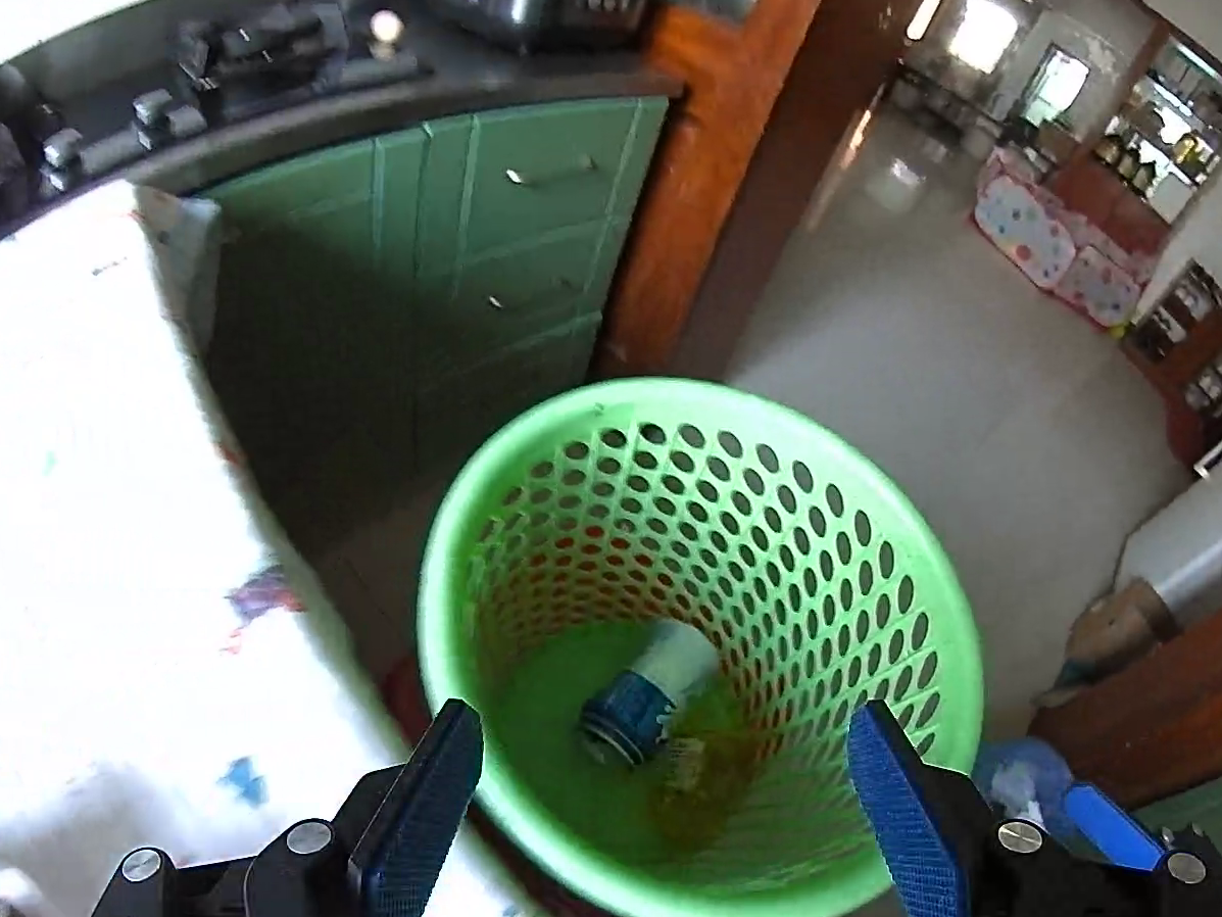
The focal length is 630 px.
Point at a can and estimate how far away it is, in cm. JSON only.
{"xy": [625, 724], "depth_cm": 42.4}
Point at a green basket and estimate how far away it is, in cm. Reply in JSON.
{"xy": [620, 508], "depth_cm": 38.8}
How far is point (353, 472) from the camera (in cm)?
88.3
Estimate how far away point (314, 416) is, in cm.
73.0
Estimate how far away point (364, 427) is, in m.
0.830
